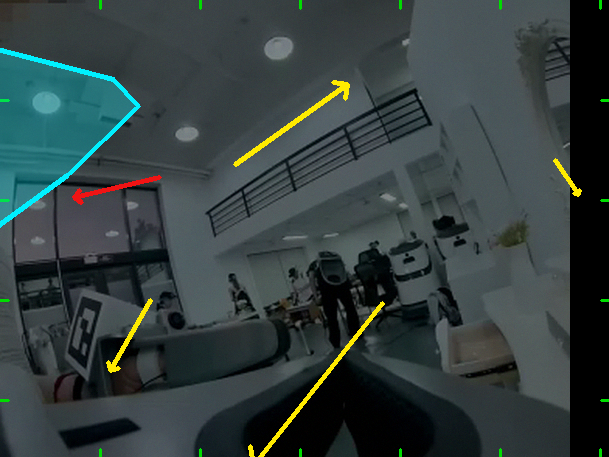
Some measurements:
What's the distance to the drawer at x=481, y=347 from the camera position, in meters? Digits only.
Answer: 0.63
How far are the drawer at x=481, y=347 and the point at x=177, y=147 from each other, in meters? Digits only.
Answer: 6.62
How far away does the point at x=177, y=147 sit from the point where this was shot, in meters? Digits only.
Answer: 5.71
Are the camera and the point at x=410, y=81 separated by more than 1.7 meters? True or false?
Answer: true
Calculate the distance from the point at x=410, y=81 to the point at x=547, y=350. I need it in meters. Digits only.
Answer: 5.40
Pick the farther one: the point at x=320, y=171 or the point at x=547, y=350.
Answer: point at x=320, y=171
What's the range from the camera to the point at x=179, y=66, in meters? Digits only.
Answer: 3.84
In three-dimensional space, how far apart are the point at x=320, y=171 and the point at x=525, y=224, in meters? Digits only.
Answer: 4.25
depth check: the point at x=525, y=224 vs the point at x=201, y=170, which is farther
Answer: point at x=201, y=170
